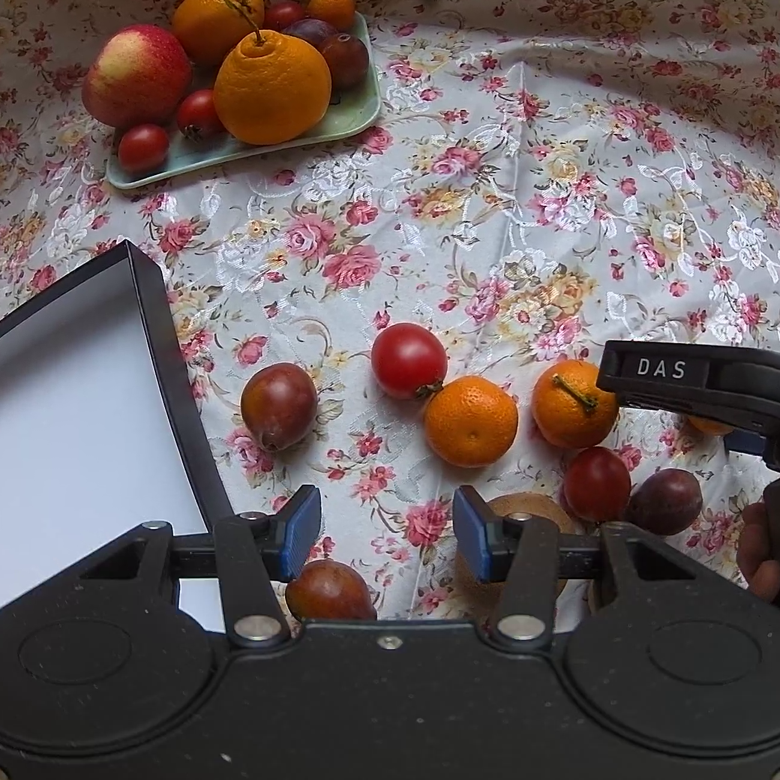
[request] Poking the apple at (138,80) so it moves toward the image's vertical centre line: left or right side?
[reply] left
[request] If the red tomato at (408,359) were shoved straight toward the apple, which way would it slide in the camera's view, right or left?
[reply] left
